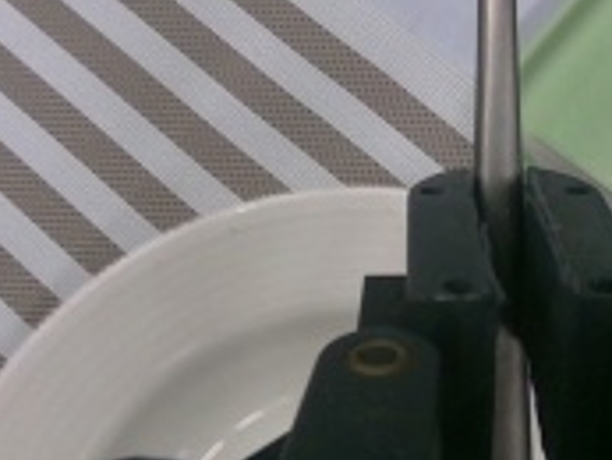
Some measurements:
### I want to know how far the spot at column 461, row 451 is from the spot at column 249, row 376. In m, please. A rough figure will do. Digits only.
0.14

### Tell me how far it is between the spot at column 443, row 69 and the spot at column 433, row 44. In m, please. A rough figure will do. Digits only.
0.01

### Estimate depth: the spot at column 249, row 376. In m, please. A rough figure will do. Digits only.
0.21

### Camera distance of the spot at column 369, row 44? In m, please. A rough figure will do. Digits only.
0.24

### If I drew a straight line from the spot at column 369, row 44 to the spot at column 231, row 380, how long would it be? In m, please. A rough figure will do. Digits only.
0.11

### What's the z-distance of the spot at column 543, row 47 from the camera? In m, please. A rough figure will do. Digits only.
0.22

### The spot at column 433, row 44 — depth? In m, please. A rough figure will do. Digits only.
0.23

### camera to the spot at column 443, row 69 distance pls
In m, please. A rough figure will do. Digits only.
0.23

